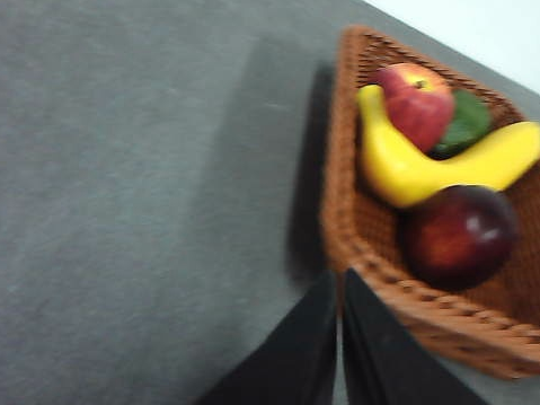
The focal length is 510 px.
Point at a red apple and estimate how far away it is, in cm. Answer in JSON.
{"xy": [418, 104], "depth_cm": 35.8}
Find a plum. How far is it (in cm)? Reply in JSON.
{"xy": [458, 232], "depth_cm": 29.8}
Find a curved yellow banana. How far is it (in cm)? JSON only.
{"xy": [439, 167], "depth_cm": 34.9}
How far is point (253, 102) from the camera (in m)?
0.391
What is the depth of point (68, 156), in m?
0.270
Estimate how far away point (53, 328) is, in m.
0.206
